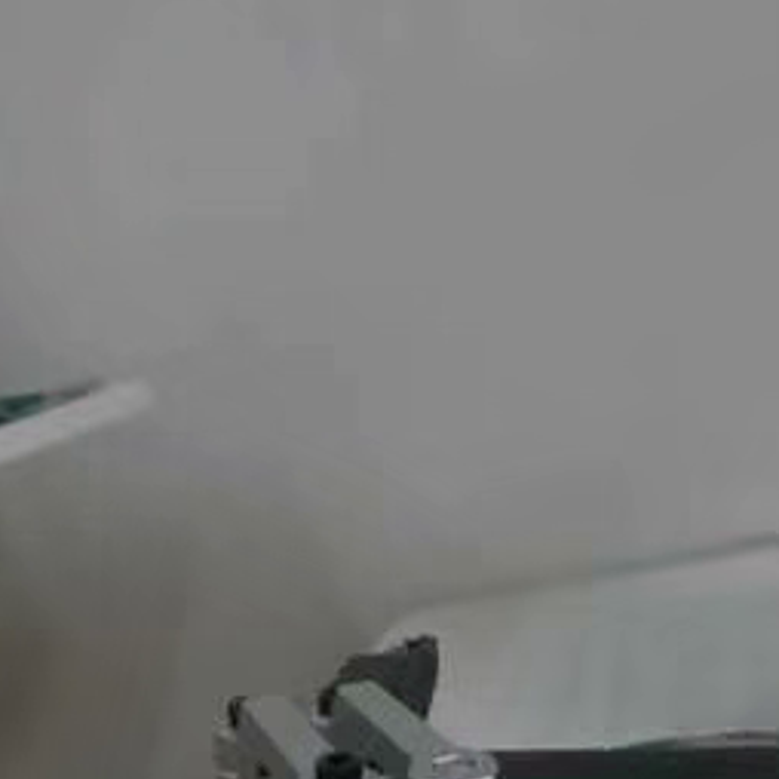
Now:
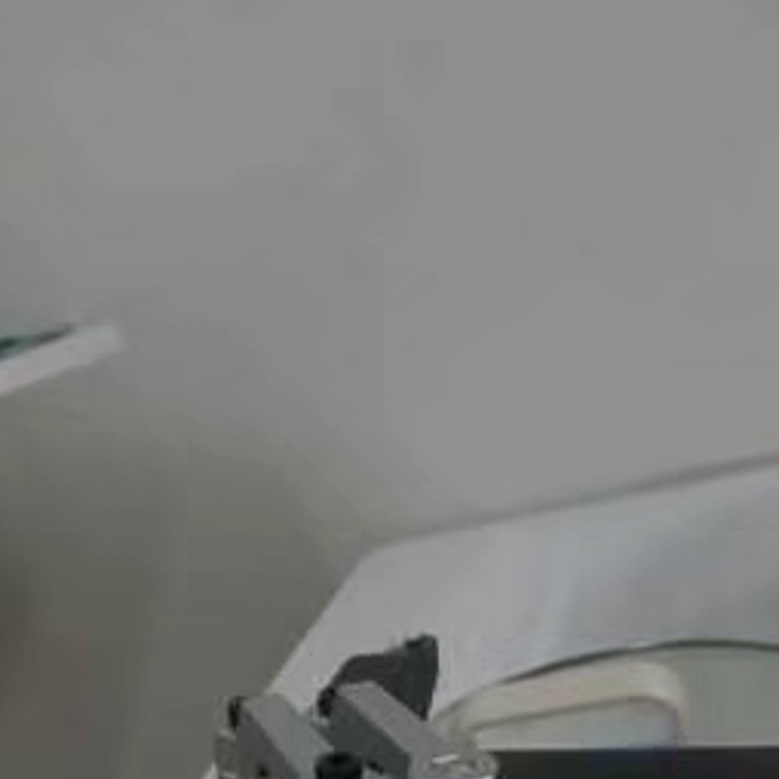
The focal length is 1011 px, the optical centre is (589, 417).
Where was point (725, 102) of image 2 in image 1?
[778, 160]
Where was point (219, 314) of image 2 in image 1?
[253, 369]
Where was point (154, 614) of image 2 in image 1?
[176, 677]
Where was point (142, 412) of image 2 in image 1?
[171, 468]
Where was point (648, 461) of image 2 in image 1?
[692, 529]
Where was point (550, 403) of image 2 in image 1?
[591, 467]
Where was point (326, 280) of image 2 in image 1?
[363, 336]
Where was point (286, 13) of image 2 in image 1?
[331, 66]
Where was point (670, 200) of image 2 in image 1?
[719, 260]
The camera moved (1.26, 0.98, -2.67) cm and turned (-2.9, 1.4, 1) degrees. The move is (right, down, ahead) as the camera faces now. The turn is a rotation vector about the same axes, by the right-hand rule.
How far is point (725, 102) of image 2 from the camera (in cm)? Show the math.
Same point in image 1: (778, 160)
Lens distortion: small
Corrected for the turn = (778, 160) rotated by (2.9, -1.4, -1) degrees = (750, 103)
Shift in x = 750 - 725 = 25 px
Pixels from centre = 750 - 589 = 161 px
Depth = (focal length × move right - pixels from centre × move ahead) / shift = (1011 × 1.26 - 161 × (-2.67)) / 25 = (1273.86 - (-429.87)) / 25 = 1703.73 / 25 = 68.1 cm
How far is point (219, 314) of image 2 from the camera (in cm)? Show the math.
Same point in image 1: (253, 369)
Lens distortion: small
Corrected for the turn = (253, 369) rotated by (2.9, -1.4, -1) degrees = (223, 323)
Shift in y = 323 - 314 = 9 px, too small to triangulate
Estimated depth ≈ 74.0 cm
